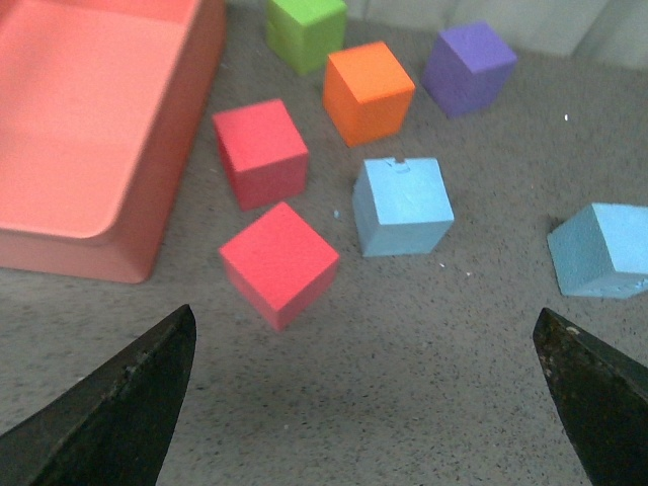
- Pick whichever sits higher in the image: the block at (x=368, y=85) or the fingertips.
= the block at (x=368, y=85)
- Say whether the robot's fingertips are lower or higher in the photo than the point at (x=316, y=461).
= higher
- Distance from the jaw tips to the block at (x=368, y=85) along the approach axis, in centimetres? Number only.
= 30.1
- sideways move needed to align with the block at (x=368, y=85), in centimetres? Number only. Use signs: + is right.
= +3.0
